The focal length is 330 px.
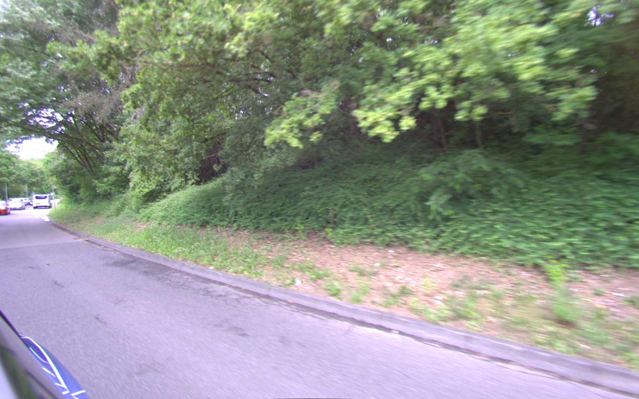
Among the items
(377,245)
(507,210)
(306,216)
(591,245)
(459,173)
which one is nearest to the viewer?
(591,245)

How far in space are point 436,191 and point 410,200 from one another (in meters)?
0.56

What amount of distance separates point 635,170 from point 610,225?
1009 mm

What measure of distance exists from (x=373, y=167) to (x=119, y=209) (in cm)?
1412

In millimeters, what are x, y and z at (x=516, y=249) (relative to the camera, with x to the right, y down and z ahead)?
(2862, 705, 4700)

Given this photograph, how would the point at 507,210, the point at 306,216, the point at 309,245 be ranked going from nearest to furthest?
the point at 507,210
the point at 309,245
the point at 306,216

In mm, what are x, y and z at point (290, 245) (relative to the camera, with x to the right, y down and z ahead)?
(-508, 963, 6951)

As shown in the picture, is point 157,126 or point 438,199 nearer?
point 438,199

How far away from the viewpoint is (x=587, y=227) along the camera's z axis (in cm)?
426

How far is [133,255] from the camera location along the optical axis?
9147 mm

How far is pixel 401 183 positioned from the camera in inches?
275

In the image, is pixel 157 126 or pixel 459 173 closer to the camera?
pixel 459 173

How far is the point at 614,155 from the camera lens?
4.60 meters

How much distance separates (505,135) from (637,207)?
4.58m

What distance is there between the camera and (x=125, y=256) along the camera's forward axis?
9.49m

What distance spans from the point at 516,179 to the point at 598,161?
3.95 ft

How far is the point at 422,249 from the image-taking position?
17.5 ft

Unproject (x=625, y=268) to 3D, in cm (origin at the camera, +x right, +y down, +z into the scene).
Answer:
(359, 79, 384)

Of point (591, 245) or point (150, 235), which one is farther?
point (150, 235)

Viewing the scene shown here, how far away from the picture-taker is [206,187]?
13.1 m

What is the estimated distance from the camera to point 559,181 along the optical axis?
492cm

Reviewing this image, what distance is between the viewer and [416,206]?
5.79 m

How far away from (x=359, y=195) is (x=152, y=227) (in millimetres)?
8320
